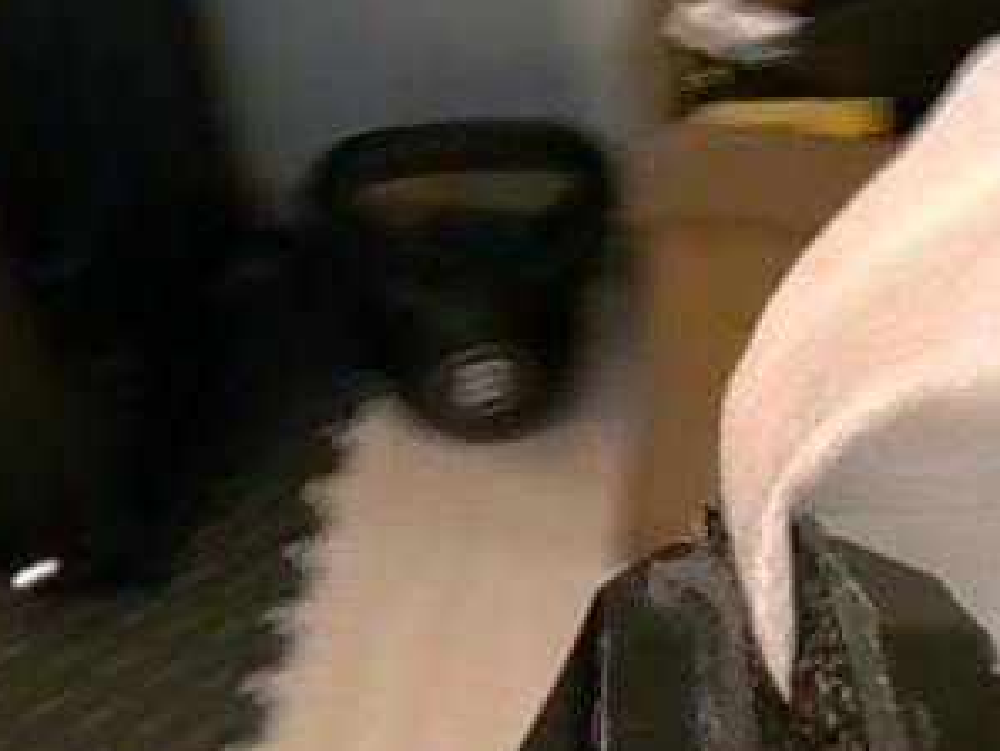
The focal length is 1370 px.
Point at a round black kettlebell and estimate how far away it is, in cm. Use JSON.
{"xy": [461, 222], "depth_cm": 90.5}
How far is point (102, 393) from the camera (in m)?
0.786
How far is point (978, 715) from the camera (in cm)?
7.2
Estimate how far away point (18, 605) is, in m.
0.882
